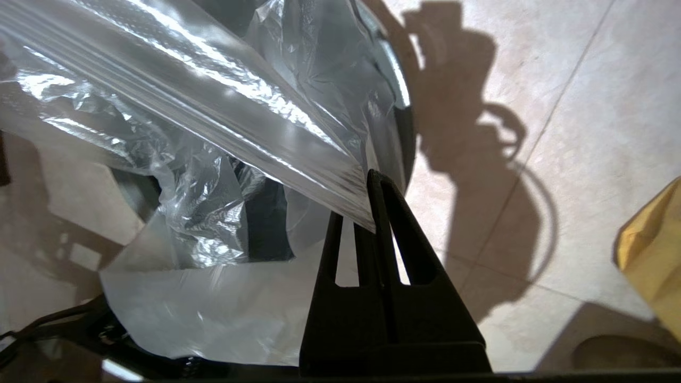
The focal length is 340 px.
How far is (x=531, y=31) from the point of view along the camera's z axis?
414 mm

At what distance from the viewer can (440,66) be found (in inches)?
18.05

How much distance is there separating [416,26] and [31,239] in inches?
35.71

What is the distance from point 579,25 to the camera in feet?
1.303

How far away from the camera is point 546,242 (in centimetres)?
51.3

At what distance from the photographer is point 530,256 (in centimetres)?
52.8

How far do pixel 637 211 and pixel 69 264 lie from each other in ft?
3.500

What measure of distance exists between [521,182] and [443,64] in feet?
0.661

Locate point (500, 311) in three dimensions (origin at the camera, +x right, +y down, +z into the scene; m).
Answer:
(0.272, 0.202, 0.577)

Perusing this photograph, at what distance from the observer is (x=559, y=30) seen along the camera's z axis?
1.328ft

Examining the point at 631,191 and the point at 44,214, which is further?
the point at 44,214

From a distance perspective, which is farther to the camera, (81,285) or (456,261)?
(81,285)

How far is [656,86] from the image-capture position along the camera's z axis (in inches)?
15.65

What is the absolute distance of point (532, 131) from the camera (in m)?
0.457

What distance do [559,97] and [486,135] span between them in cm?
9.8

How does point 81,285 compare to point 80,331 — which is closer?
point 80,331

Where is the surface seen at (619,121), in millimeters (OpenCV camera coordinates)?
(348, -89, 422)
